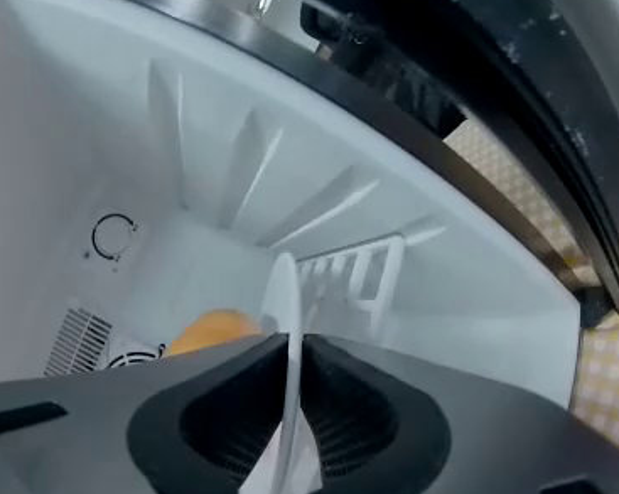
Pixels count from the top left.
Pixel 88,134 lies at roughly 13.3cm from the camera.
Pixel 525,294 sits 14.7cm from the camera.
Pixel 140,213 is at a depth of 22.3cm.
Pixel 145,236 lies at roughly 22.4cm from the camera.
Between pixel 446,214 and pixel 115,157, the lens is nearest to pixel 446,214.
